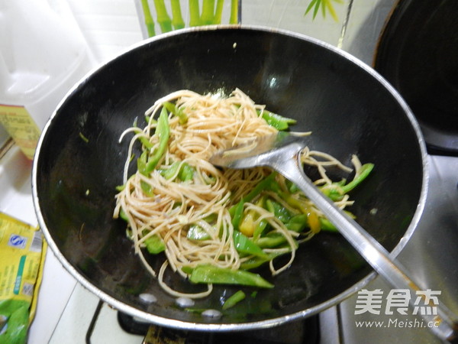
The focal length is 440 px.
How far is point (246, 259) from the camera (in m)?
0.394
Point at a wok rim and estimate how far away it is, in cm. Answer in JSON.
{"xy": [248, 324], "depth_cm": 30.7}
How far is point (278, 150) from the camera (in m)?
0.398
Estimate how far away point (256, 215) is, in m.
0.417
